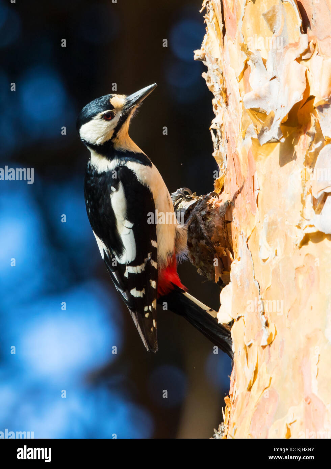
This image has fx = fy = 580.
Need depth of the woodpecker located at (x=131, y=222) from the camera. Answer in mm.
408 mm
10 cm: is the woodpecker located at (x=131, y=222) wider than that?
no
